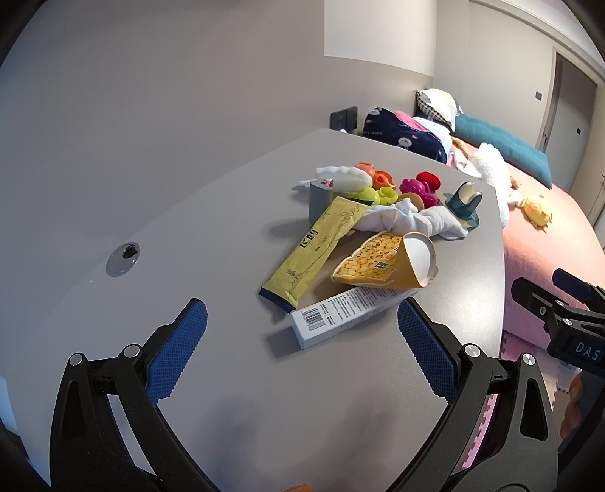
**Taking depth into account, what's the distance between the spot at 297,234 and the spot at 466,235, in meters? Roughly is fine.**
0.26 m

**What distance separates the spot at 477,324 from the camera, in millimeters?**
192 mm

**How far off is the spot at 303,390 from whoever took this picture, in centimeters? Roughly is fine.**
16 cm

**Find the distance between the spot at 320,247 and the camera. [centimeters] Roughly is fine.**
23 cm

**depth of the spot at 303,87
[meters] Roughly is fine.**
0.47 m

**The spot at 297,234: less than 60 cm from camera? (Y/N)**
Y

